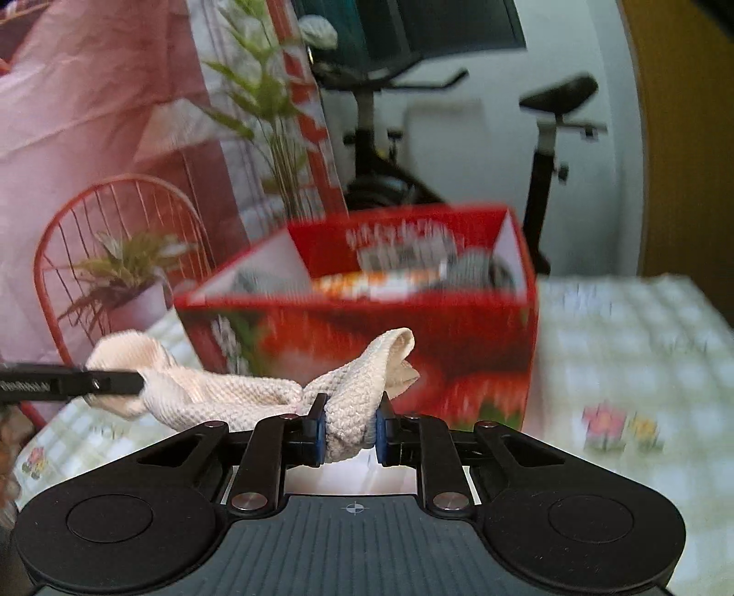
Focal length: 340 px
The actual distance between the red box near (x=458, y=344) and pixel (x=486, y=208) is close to 228mm.
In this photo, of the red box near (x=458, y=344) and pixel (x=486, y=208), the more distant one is pixel (x=486, y=208).
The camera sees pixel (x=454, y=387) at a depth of 228mm.
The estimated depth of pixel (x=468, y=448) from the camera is 84mm.
